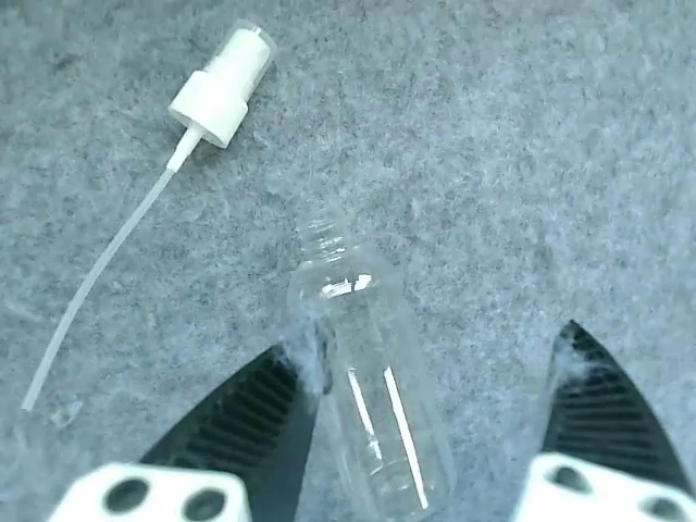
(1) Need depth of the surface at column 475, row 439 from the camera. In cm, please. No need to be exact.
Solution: 21
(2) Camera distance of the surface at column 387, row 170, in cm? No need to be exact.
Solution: 20
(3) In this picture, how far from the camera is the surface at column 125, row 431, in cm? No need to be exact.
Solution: 18
